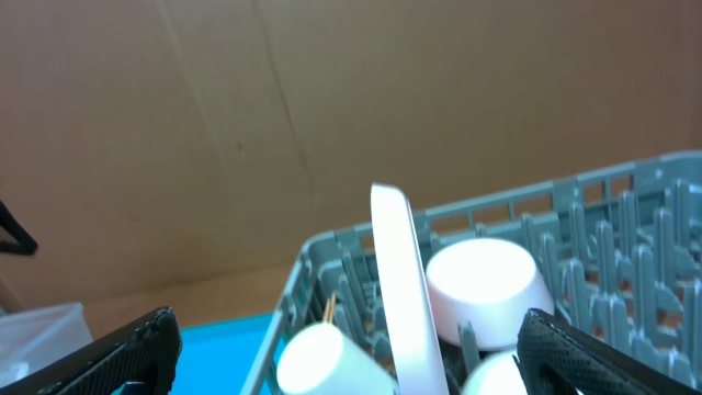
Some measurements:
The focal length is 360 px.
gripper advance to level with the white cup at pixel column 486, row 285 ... 169 millimeters
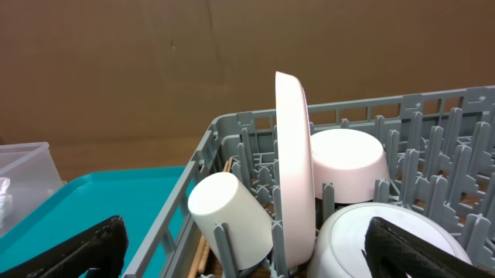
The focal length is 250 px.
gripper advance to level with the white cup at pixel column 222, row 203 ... 116 millimeters
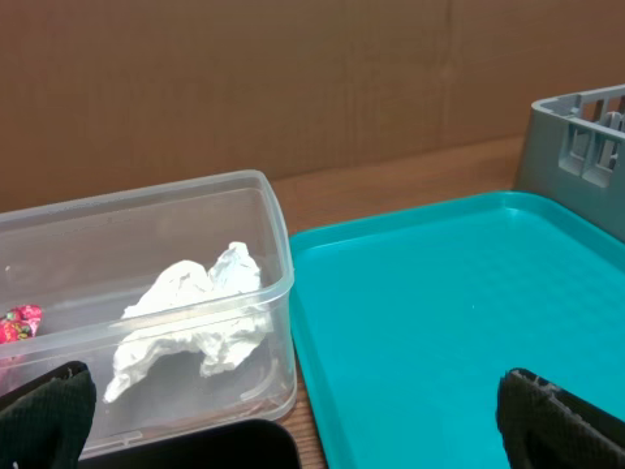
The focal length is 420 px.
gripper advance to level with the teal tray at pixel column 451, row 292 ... 237 millimeters
